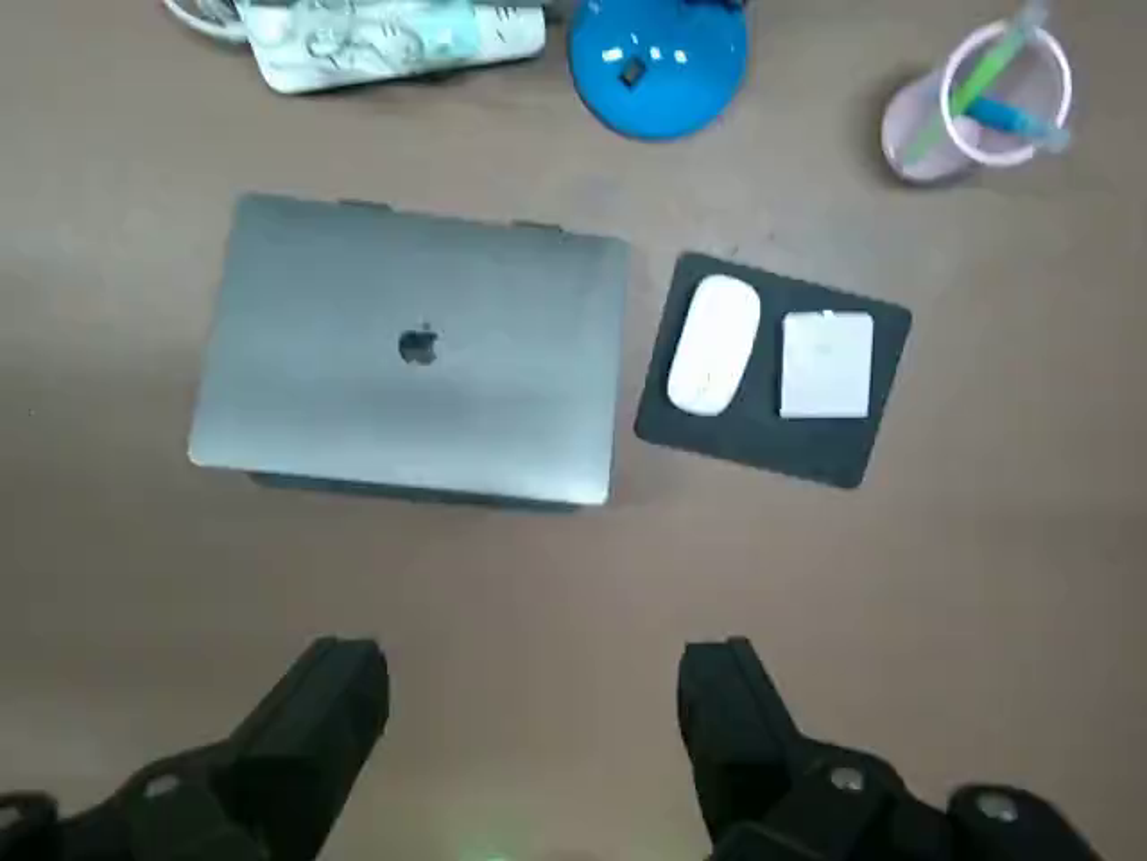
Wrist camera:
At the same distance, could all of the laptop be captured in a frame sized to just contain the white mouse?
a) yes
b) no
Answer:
b
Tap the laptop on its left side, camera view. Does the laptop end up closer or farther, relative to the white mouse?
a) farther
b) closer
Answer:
b
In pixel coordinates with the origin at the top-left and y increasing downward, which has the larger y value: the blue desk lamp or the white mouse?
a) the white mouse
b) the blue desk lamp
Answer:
a
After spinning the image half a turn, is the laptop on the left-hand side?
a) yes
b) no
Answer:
b
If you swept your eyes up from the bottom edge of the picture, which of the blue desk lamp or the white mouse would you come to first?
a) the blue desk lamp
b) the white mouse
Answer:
b
